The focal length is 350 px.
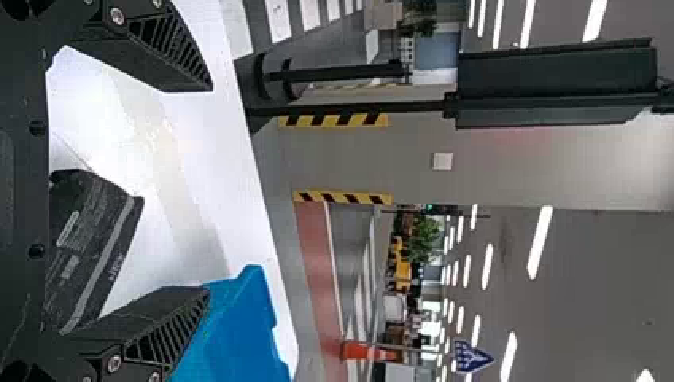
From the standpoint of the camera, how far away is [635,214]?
3.04 m

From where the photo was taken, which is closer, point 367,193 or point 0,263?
point 0,263

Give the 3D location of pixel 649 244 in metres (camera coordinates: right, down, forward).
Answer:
(2.595, 0.454, 2.836)

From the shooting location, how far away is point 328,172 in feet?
8.80

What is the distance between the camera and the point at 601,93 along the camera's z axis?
1354 millimetres

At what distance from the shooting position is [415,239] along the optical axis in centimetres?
1031.0

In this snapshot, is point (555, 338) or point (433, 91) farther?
point (555, 338)

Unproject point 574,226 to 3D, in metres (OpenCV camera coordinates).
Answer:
(2.831, 0.442, 4.070)

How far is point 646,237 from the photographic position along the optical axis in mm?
2871

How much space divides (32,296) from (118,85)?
0.27m

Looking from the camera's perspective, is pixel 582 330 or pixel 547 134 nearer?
pixel 547 134

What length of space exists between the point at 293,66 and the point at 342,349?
12.792 feet

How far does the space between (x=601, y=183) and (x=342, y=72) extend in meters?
1.84

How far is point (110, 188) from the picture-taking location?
25.4cm

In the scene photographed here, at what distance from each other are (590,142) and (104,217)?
2566mm

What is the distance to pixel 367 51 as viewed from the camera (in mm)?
6680

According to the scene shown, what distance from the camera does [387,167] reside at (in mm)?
2539
